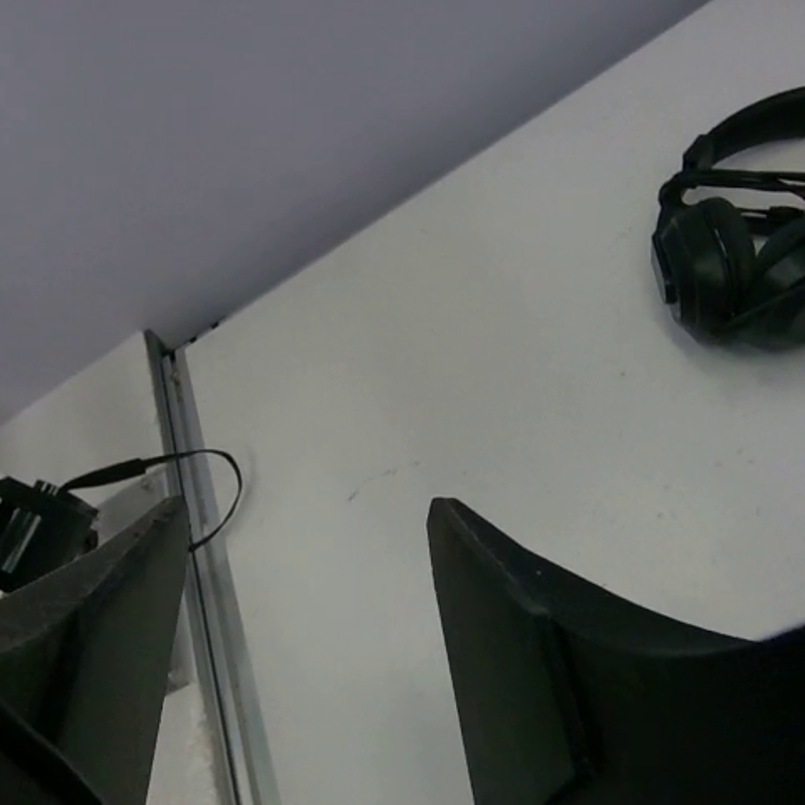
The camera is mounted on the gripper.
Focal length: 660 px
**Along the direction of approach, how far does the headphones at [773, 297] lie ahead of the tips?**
197 millimetres.

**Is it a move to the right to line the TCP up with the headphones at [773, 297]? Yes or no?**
Yes.

